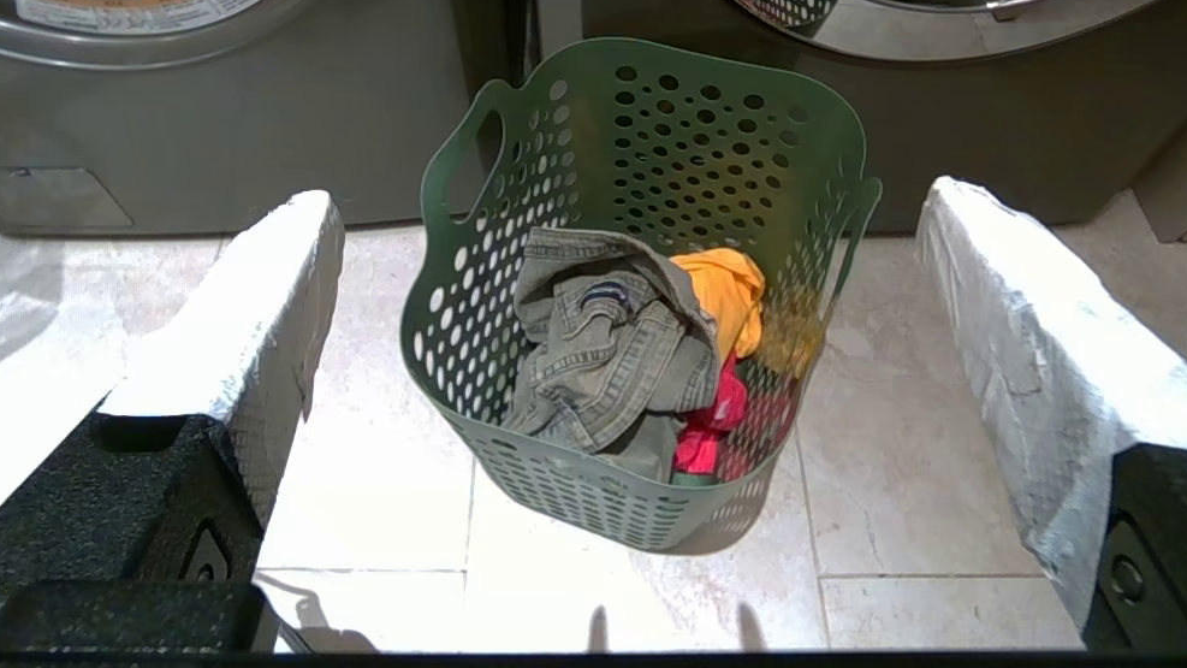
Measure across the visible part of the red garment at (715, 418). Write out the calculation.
Physical size ≈ 11.0 cm
Edge pixels: (685, 472), (738, 377)
Size in pixels = √((738 - 685)² + (472 - 377)²) = 109 px
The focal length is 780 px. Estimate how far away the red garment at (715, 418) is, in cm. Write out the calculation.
Distance = focal length × physical size / size in pixels = 780 × 11.0 / 109 = 78.7 cm
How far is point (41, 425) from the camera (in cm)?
84.1
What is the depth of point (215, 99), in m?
0.775
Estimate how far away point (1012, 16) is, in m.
0.637
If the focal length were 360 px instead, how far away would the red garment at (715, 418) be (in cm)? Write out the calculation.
Distance = focal length × physical size / size in pixels = 360 × 11.0 / 109 = 36.3 cm
